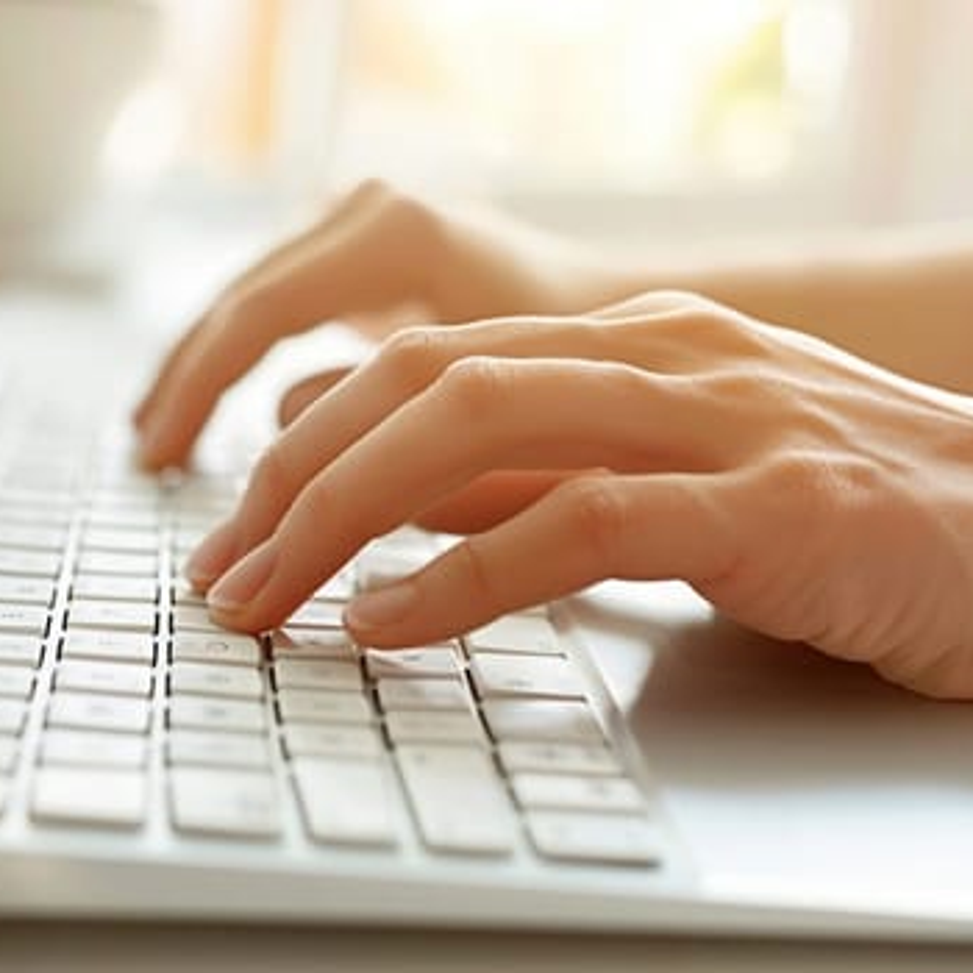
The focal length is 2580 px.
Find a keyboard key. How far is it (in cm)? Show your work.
Position in the image: (596, 838)
Edge pixels: (529, 832), (663, 846)
Span in the image = sqrt((663 - 529)**2 + (846 - 832)**2) = 135 px
Real span ~ 1.5 cm
Distance = focal length * real span / span in the image = 2580 * 1.5 / 135 = 28.7 cm
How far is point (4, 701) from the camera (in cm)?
31.0
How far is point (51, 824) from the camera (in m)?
0.282
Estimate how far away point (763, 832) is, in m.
0.297
